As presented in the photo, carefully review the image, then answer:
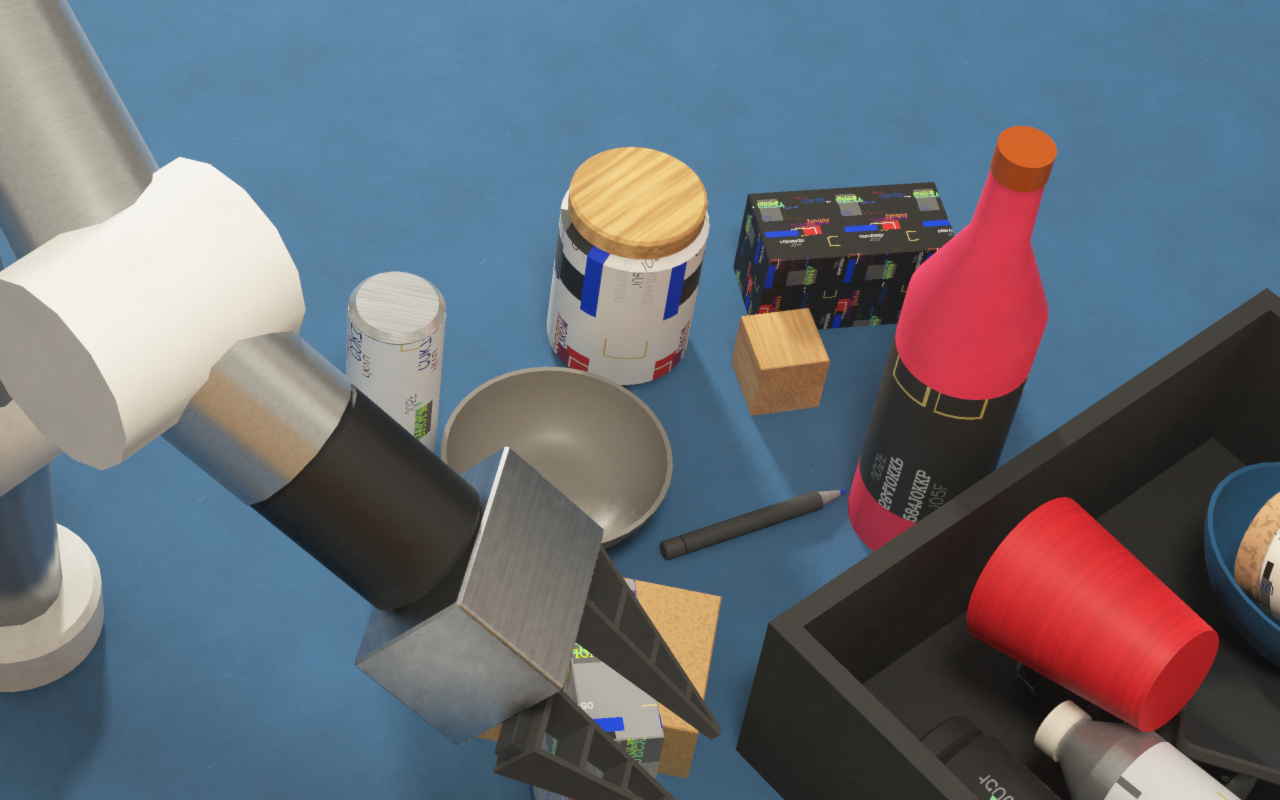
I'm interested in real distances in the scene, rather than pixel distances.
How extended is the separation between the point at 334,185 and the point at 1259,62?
667 mm

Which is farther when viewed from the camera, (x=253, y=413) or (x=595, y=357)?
(x=595, y=357)

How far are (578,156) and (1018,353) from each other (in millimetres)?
423

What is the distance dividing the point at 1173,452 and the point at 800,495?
9.10 inches

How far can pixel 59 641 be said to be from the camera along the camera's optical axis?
4.318ft

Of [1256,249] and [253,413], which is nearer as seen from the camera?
[253,413]

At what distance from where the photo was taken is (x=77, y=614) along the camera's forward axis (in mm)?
1326

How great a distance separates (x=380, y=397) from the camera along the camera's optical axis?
4.532 feet

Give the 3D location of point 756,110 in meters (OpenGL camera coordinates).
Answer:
(0.078, 0.195, -1.688)

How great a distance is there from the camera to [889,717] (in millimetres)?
1238

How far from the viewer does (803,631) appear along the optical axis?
4.153 feet

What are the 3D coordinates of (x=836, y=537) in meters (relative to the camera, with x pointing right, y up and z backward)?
(0.114, -0.080, -1.460)

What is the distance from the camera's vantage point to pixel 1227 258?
5.401 ft

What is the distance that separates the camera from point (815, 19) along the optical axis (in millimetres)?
1755

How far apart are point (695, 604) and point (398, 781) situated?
0.186 m

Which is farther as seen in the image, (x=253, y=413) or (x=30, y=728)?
(x=30, y=728)

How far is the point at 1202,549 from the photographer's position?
1.481 metres
